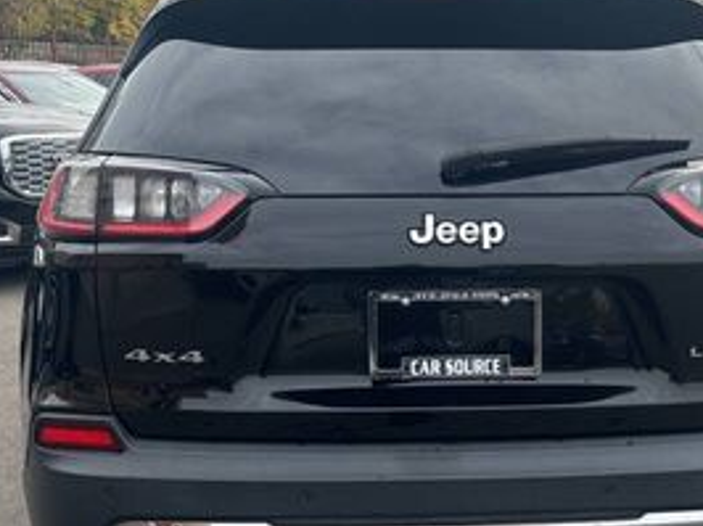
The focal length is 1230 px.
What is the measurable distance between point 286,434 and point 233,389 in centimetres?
15

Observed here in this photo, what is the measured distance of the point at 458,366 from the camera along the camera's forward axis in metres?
2.58

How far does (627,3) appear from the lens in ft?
9.62

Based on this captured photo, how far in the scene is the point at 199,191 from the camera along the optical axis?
2.64 meters

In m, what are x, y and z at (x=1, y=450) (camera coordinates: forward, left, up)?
(5.43, 1.50, -0.81)

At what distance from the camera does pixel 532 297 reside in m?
2.57

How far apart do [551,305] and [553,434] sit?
28 cm

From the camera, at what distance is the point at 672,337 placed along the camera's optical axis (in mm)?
2594

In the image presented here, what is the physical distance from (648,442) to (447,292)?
539 millimetres

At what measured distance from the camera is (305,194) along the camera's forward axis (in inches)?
103

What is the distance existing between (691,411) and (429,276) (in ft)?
2.10

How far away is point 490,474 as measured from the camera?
2.52 m

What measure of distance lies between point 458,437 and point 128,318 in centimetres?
74

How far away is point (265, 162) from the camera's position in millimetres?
2659

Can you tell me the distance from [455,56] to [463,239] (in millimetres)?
493

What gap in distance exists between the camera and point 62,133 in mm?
9671

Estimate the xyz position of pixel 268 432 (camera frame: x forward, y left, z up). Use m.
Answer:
(2.60, 0.17, -0.36)

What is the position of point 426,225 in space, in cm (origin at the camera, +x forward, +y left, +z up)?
(256, -16, 8)
